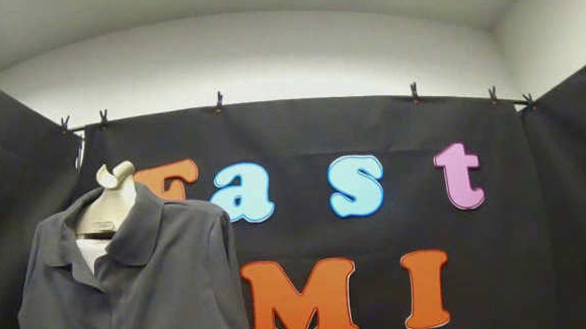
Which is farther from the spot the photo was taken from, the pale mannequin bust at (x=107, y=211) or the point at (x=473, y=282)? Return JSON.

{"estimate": "point at (x=473, y=282)"}

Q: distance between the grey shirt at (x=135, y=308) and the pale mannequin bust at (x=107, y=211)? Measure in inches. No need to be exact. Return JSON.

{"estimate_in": 8}

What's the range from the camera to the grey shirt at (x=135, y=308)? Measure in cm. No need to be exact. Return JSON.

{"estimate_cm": 40}

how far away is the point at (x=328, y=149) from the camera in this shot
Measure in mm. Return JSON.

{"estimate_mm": 1245}

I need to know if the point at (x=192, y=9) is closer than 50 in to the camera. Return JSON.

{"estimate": false}

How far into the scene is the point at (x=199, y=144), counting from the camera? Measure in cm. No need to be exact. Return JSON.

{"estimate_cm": 131}

